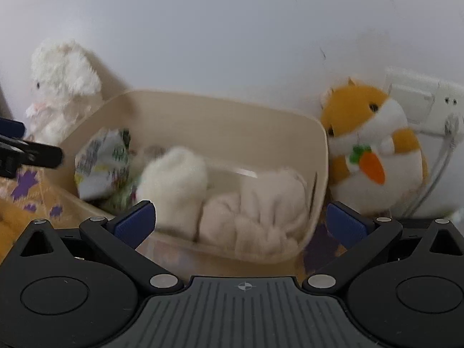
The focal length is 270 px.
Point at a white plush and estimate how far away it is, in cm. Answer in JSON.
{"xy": [178, 180], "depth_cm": 25.2}
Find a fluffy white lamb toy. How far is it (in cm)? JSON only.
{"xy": [60, 94], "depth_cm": 30.8}
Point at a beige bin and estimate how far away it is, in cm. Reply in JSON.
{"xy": [228, 112], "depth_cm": 36.0}
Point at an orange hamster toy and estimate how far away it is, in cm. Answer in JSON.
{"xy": [372, 141], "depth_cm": 28.5}
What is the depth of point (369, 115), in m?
0.286
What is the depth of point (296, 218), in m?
0.238
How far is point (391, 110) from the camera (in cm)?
29.0
